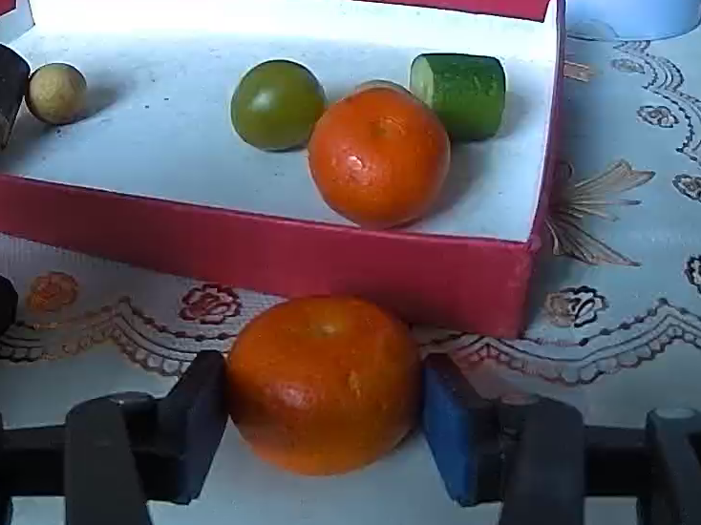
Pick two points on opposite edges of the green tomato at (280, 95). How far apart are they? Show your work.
Actual span ≈ 3.4 cm
Endpoints: (255, 147), (297, 63)
Span in pixels = sqrt((297 - 255)^2 + (147 - 63)^2) = 94 px
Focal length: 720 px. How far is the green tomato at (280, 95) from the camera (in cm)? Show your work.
Depth = focal length * actual span / span in pixels = 720 * 3.4 / 94 = 26.0 cm
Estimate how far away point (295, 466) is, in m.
0.134
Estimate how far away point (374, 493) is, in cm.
14.3
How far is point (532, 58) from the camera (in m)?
0.318
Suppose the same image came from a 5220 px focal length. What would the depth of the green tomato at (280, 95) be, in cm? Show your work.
Depth = focal length * actual span / span in pixels = 5220 * 3.4 / 94 = 188.8 cm
